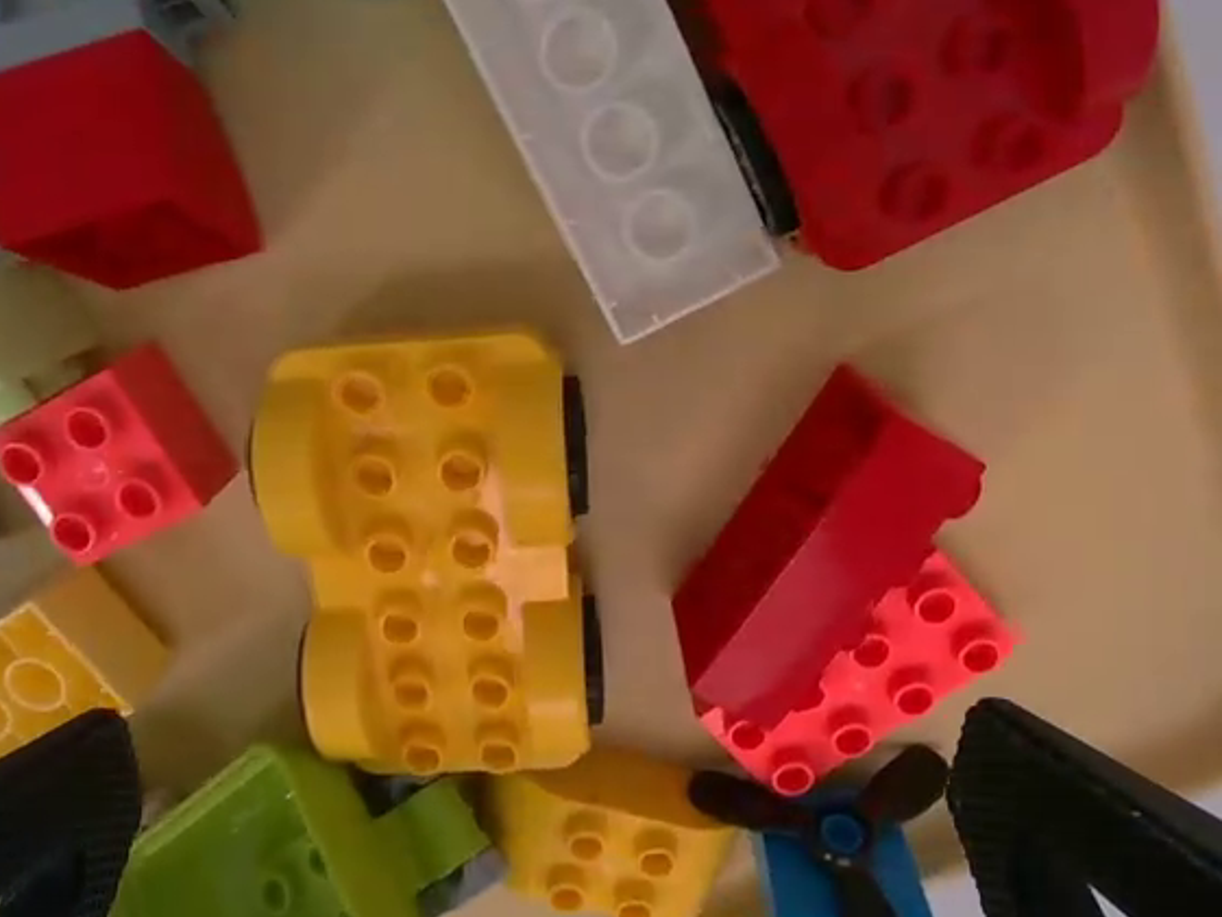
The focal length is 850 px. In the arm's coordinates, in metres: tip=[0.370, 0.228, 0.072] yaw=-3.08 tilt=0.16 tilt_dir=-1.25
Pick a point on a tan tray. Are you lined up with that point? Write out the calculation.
Tan tray: pixel (1070, 458)
Where the gripper would land: (560, 530)
Gap right in the image ~ 0.104 m
Gap up in the image ~ 0.005 m
Image right, in the arm's axes = (cos(yaw), sin(yaw)) = (cos(-3.08), sin(-3.08)) = (-0.998, -0.062)
Image up, in the arm's axes = (-sin(yaw), cos(yaw)) = (0.062, -0.998)
Move = gap right * image right + gap up * image up = 0.104 * (-0.998, -0.062) + 0.005 * (0.062, -0.998) = (-0.103, -0.011) m
New position = tip + move = (0.370, 0.228) + (-0.103, -0.011) = (0.267, 0.217) m
Distance to move = sqrt((-0.103)**2 + (-0.011)**2) = 0.104 m
Lined up (within 0.02 m)? 0.104 >= 0.02, so no
